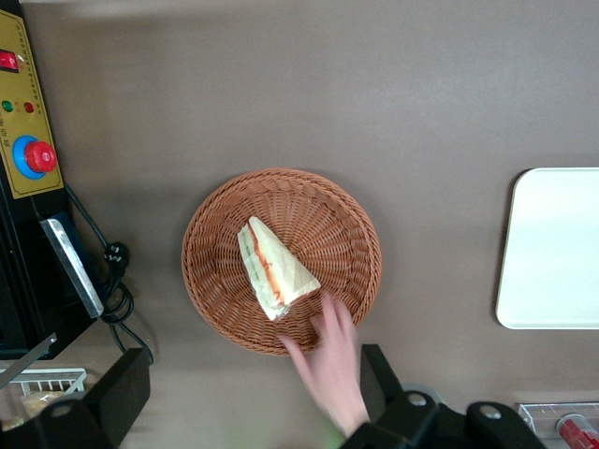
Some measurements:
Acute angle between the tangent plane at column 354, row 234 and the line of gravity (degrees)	32
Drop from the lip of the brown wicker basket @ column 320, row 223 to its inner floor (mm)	45
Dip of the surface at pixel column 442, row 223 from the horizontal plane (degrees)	0
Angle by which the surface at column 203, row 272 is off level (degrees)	61
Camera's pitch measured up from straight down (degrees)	15
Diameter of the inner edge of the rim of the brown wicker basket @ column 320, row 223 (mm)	272
